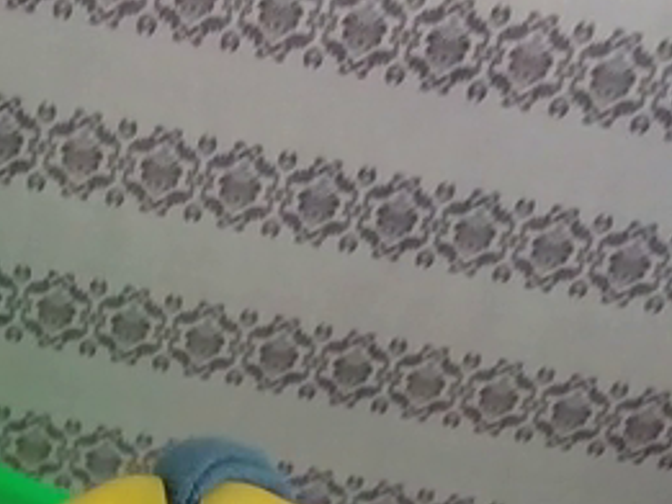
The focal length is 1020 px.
> Give me the range from the camera to the point at (523, 276).
31.6 inches
> Give me the range from the camera to the point at (508, 160).
30.0 inches
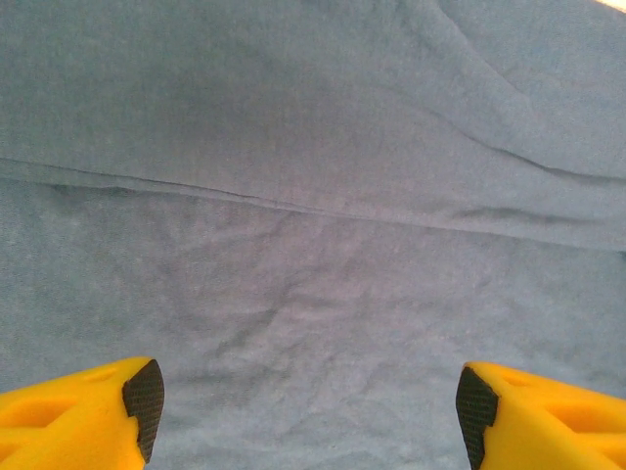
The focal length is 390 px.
> Give me the range from the camera to the point at (466, 163).
7.5 inches
> Give me the range from the camera to the point at (132, 304).
6.2 inches
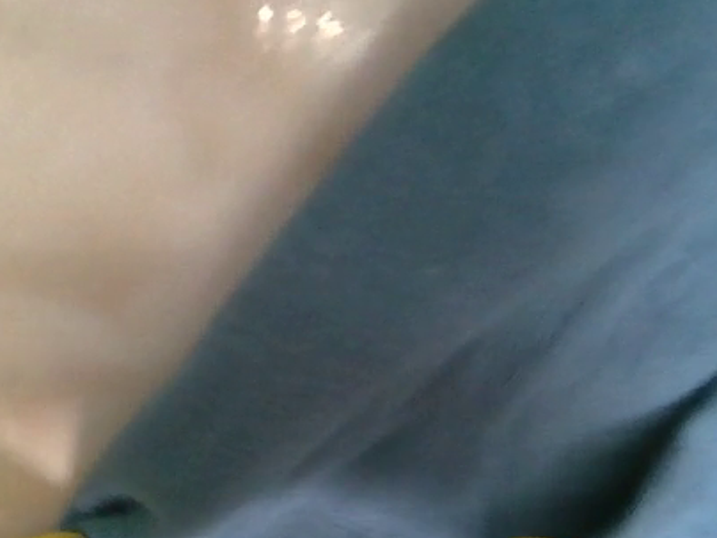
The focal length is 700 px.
> Give me the range from the camera to the point at (281, 329).
3.3 inches
> Give me the range from the camera to the point at (565, 155).
3.4 inches
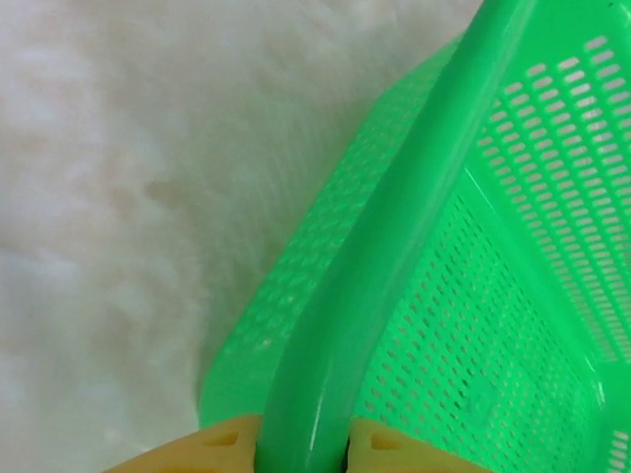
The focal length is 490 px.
> Give me the range from the camera to the point at (578, 363).
13.2 inches
> Give me the range from the camera to the point at (188, 464).
2.7 inches
